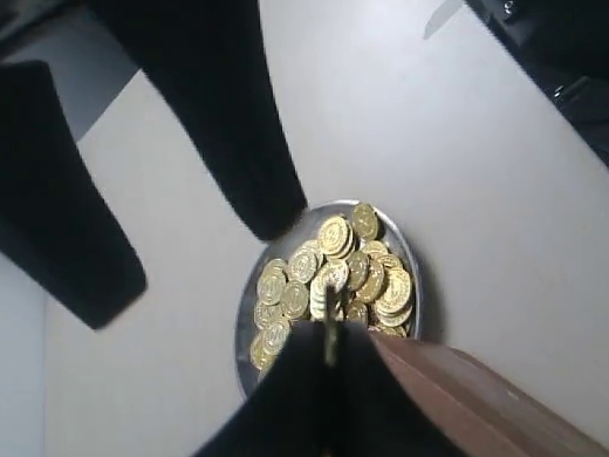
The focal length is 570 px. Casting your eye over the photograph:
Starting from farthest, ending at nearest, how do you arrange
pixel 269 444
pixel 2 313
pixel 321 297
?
pixel 2 313 > pixel 321 297 > pixel 269 444

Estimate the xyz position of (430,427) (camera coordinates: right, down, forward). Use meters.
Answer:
(0.017, 0.027, 0.079)

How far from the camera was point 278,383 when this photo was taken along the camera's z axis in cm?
9.0

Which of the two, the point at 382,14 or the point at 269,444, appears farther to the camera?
the point at 382,14

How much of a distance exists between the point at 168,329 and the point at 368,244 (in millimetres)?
285

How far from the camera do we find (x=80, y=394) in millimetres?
734

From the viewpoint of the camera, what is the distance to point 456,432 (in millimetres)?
269

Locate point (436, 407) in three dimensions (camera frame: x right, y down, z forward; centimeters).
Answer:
(6.3, 8.6, 27.9)

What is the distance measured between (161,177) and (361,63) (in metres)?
0.337

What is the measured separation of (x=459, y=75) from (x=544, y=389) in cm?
25.4

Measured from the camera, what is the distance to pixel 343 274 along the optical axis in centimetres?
47.7

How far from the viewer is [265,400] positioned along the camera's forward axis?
0.086 m

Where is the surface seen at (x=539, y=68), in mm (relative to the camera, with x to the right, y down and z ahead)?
(172, -117, 414)

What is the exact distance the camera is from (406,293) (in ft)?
1.376

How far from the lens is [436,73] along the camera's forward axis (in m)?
0.486

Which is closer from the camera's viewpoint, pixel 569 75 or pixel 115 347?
pixel 569 75

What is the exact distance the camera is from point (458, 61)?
47.3cm

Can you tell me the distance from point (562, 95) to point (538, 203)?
1.067 m

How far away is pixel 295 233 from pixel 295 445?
0.463 m

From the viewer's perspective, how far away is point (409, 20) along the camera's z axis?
0.529m

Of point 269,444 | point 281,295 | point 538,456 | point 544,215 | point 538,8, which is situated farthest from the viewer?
point 281,295

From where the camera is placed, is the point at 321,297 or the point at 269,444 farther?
the point at 321,297

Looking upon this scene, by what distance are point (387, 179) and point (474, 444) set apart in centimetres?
26.7
